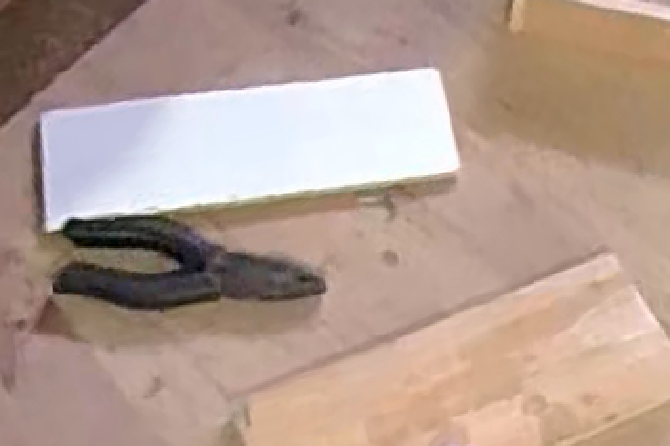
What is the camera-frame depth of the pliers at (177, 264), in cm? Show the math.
Edge pixels: (52, 279), (325, 279)
Real size across the line of sight ≈ 15.3 cm
Apparent size = 325 − 52 = 273 px
Focal length ≈ 1240 px
Distance = focal length × real size / apparent size = 1240 × 15.3 / 273 = 69.5 cm
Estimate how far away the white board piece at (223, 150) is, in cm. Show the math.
Edge pixels: (36, 174), (452, 120)
Real size across the line of sight ≈ 24.6 cm
Apparent size = √((452 − 36)² + (174 − 120)²) = 419 px
Distance = focal length × real size / apparent size = 1240 × 24.6 / 419 = 72.8 cm
